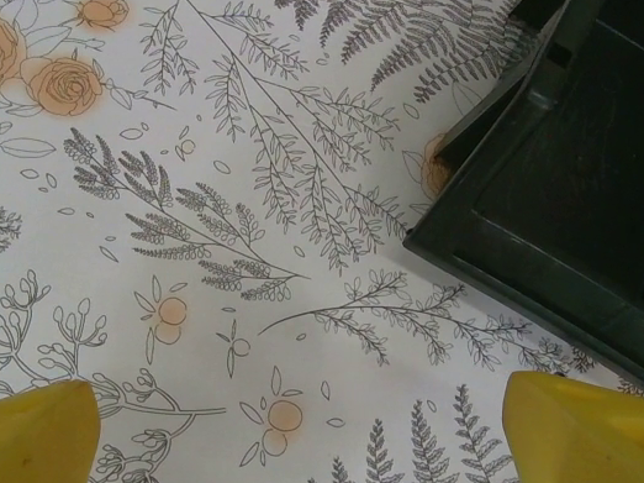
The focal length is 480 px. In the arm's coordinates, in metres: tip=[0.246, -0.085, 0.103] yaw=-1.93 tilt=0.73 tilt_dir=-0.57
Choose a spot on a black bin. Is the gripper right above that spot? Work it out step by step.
Black bin: at (581, 174)
Spot straight below the gripper: (253, 378)
Gap right in the image ~ 0.150 m
Gap up in the image ~ 0.086 m
Image right, in the arm's axes = (cos(yaw), sin(yaw)) = (cos(-1.93), sin(-1.93)) = (-0.352, -0.936)
Image up, in the arm's axes = (-sin(yaw), cos(yaw)) = (0.936, -0.352)
Move = gap right * image right + gap up * image up = 0.150 * (-0.352, -0.936) + 0.086 * (0.936, -0.352) = (0.028, -0.171) m
Goal = tip + move = (0.246, -0.085) + (0.028, -0.171) = (0.274, -0.256) m
Length of the move = sqrt(0.028**2 + (-0.171)**2) = 0.173 m
Lined up (within 0.02 m)? 0.173 >= 0.02, so no
